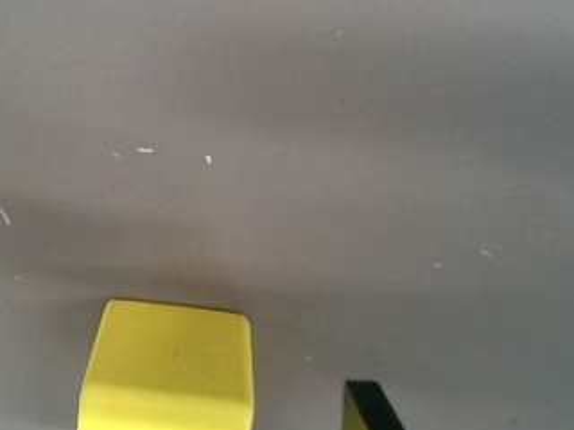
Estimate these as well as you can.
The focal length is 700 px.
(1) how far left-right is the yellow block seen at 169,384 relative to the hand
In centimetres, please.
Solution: Right: 0.5 cm.
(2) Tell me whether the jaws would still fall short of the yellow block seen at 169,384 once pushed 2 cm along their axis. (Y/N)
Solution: Y.
